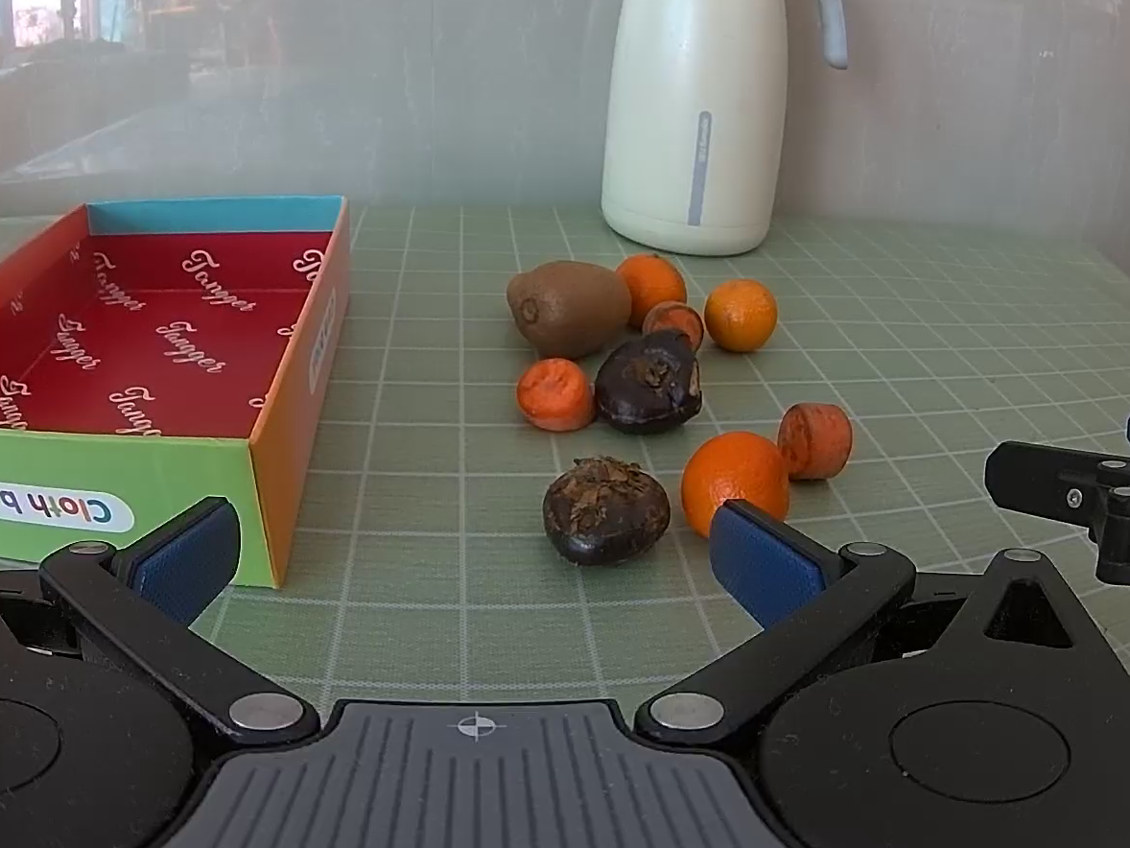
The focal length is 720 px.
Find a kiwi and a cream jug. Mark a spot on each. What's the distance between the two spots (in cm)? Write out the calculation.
Kiwi: pixel (567, 306), depth ≈ 33.3 cm
Cream jug: pixel (699, 71), depth ≈ 43.5 cm
Difference across the image ≈ 19.1 cm
Depth difference = 43.5 − 33.3 = 10.2 cm
Straight-line distance = √(difference across the image² + depth difference²) = √(19.1² + 10.2²) = 21.7 cm
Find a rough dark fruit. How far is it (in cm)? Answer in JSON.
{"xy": [605, 509], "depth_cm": 22.1}
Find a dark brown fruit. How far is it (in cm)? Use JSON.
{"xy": [648, 383], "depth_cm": 29.5}
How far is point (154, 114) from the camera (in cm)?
57.5
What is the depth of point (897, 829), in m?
0.040
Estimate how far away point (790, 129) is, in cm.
57.7
